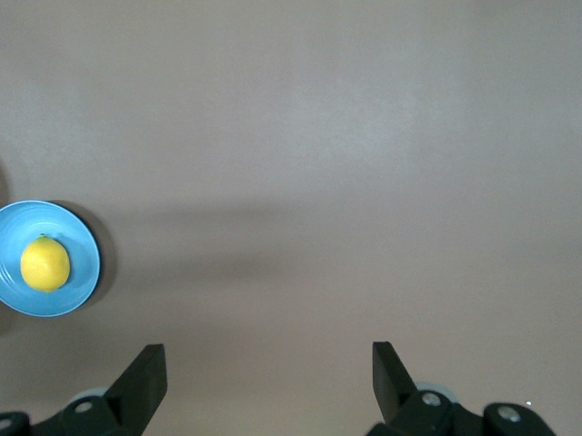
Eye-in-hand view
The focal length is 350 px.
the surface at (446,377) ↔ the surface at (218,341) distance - 41cm
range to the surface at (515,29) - 54cm
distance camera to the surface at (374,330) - 61cm
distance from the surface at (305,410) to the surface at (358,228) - 35cm
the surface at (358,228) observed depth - 59cm
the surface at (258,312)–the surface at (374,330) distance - 20cm
